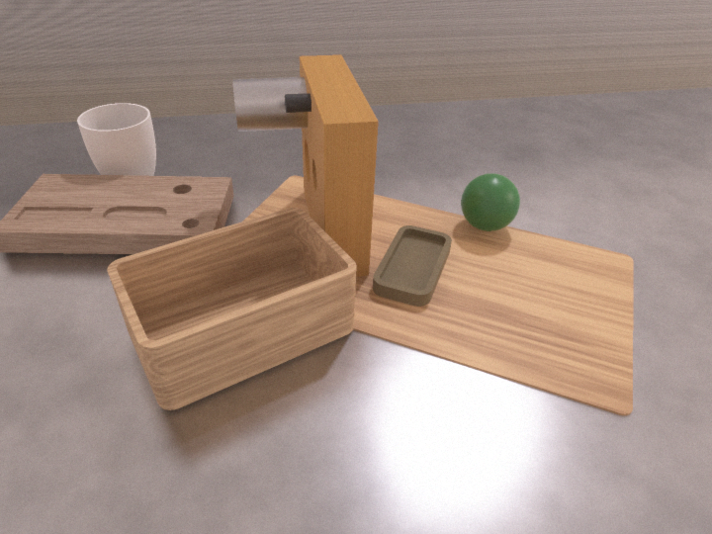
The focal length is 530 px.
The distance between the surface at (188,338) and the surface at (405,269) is 224 millimeters.
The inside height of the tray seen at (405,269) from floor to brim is 8 millimeters.
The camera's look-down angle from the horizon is 39°.
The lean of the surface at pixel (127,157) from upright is 5°.
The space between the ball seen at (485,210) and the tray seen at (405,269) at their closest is 32 millimeters.
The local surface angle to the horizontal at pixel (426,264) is 0°.
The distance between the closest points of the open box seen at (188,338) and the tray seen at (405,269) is 37 millimeters.
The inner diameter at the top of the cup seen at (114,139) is 71 millimeters.
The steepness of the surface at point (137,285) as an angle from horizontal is 90°.
